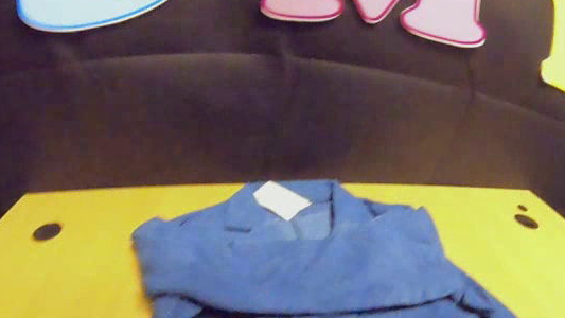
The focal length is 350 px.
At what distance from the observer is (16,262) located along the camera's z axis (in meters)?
0.37

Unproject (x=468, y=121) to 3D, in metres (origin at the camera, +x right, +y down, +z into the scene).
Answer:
(0.322, -0.094, 0.537)

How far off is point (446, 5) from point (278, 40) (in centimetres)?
27.0

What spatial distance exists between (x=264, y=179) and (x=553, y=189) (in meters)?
0.70

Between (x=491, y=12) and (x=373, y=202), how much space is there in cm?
43.8

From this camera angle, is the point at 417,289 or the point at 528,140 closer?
the point at 417,289

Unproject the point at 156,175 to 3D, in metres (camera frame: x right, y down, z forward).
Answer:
(-0.209, 0.023, 0.538)

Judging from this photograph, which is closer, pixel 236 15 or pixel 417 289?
pixel 417 289

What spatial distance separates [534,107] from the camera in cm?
53.0

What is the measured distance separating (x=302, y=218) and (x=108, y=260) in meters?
0.28

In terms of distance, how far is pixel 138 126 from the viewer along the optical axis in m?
0.49

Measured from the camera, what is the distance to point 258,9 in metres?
0.44

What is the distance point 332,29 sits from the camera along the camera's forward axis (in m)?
0.46

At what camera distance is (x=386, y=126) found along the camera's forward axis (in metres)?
0.54

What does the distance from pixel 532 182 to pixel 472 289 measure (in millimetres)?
483

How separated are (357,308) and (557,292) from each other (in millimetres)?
332

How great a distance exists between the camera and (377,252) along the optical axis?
38.9 centimetres

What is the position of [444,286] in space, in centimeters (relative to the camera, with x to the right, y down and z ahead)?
(18.6, 15.6, 32.6)

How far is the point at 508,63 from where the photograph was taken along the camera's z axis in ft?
1.60

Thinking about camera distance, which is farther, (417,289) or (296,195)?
(296,195)

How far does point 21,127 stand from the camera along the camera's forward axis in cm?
44.1
